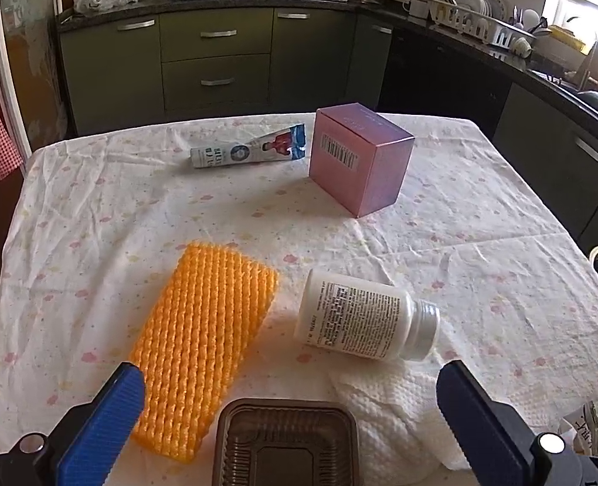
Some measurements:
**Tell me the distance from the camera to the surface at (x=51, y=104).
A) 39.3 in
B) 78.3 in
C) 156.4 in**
A

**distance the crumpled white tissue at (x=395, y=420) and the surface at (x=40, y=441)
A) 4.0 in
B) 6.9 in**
B

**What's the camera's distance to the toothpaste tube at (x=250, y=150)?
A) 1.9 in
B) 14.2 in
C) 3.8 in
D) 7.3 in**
B

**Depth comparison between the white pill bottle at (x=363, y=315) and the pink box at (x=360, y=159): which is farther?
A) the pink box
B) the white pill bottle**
A

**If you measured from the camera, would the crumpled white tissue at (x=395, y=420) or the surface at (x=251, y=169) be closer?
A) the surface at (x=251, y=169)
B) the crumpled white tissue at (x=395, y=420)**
B

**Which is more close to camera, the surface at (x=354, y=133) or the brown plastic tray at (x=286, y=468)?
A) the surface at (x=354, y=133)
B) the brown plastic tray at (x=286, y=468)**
B

